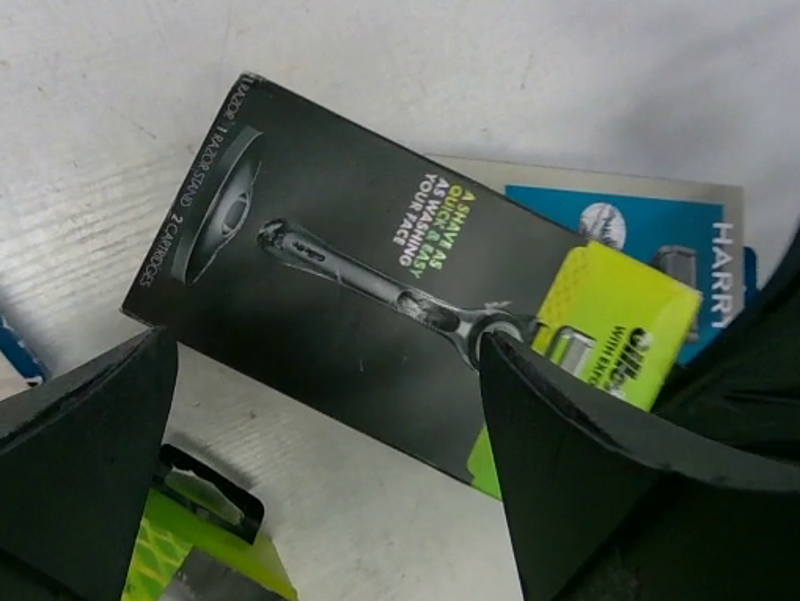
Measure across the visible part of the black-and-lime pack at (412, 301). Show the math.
Real size ≈ 9.3 cm
Opposite edges: (352, 425), (470, 182)
Size in the image = √((470 - 352)² + (425 - 182)²) = 270 px
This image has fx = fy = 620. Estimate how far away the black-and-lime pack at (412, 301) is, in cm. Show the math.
Distance from the camera = focal length × real size / size in the image = 620 × 9.3 / 270 = 21.4 cm
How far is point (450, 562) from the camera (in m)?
0.307
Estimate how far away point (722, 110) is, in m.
0.366
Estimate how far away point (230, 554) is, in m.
0.228
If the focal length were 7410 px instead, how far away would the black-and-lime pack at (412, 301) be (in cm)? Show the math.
Distance from the camera = focal length × real size / size in the image = 7410 × 9.3 / 270 = 255.2 cm
